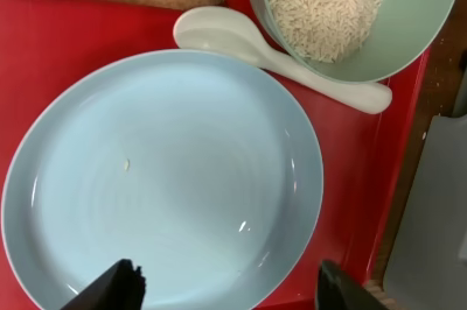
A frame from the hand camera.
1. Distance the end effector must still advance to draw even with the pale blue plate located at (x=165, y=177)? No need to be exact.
12 cm
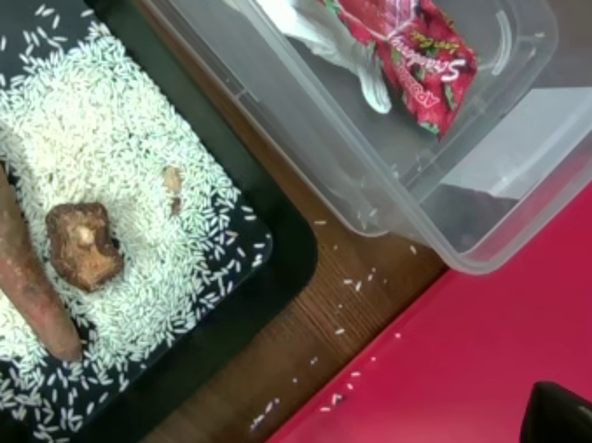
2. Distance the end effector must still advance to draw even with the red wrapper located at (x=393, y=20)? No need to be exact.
24 cm
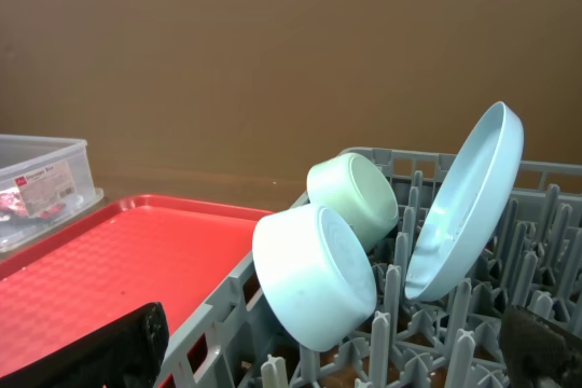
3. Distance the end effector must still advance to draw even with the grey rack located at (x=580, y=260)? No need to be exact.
20 cm
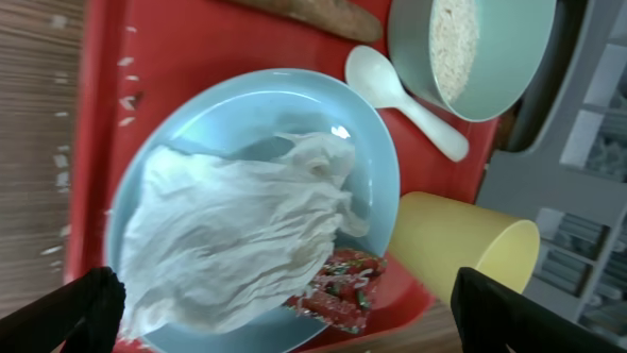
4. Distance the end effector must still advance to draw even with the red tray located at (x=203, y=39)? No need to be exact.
11 cm
